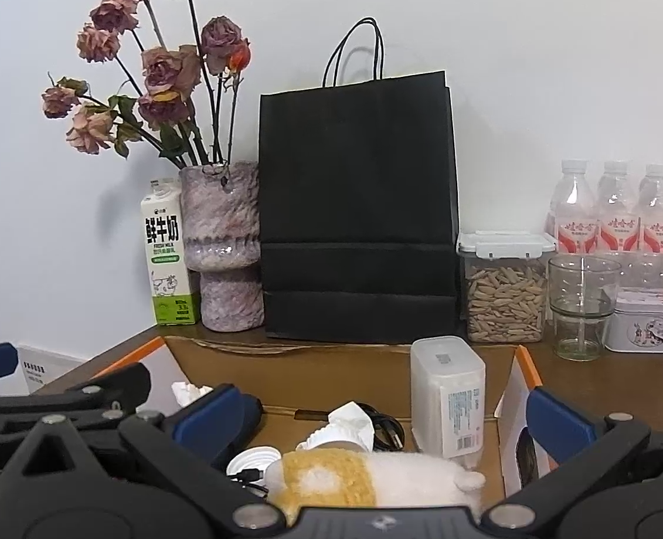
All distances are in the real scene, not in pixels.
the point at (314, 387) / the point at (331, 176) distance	11 inches
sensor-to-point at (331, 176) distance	21 inches
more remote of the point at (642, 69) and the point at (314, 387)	the point at (642, 69)
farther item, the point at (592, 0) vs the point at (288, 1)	the point at (288, 1)
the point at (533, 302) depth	19 inches
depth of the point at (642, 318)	16 inches
